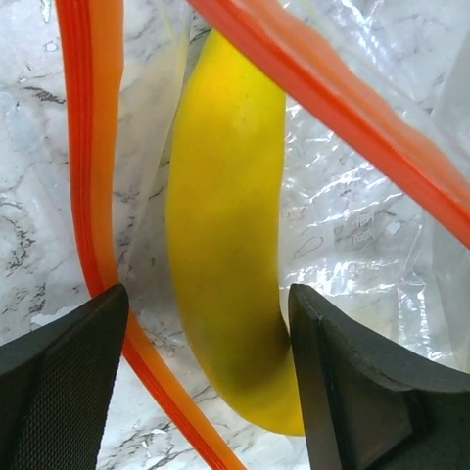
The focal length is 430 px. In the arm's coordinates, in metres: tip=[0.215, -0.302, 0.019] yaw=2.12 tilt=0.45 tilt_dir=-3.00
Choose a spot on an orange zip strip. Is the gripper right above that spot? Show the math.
Orange zip strip: pixel (84, 69)
Going straight down, the gripper lands at: (207, 293)
Offset right in the picture: about -0.031 m
Offset up in the picture: about 0.073 m
Picture right, in the arm's axes = (cos(yaw), sin(yaw)) = (cos(2.12), sin(2.12)) = (-0.522, 0.853)
Picture up, in the arm's axes = (-sin(yaw), cos(yaw)) = (-0.853, -0.522)
Move = offset right * picture right + offset up * picture up = -0.031 * (-0.522, 0.853) + 0.073 * (-0.853, -0.522) = (-0.046, -0.065) m
Target = tip + move = (0.215, -0.302) + (-0.046, -0.065) = (0.169, -0.367) m
Distance to move = sqrt((-0.046)^2 + (-0.065)^2) = 0.080 m
Lined up (within 0.02 m)? 0.080 >= 0.02, so no
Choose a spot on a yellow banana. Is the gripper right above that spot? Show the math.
Yellow banana: pixel (228, 137)
Going straight down, the gripper lands at: (207, 293)
Offset right in the picture: about 0.005 m
Offset up in the picture: about 0.057 m
Picture right, in the arm's axes = (cos(yaw), sin(yaw)) = (cos(2.12), sin(2.12)) = (-0.522, 0.853)
Picture up, in the arm's axes = (-sin(yaw), cos(yaw)) = (-0.853, -0.522)
Move = offset right * picture right + offset up * picture up = 0.005 * (-0.522, 0.853) + 0.057 * (-0.853, -0.522) = (-0.051, -0.025) m
Target = tip + move = (0.215, -0.302) + (-0.051, -0.025) = (0.164, -0.327) m
Distance to move = sqrt((-0.051)^2 + (-0.025)^2) = 0.057 m
Lined up (within 0.02 m)? 0.057 >= 0.02, so no
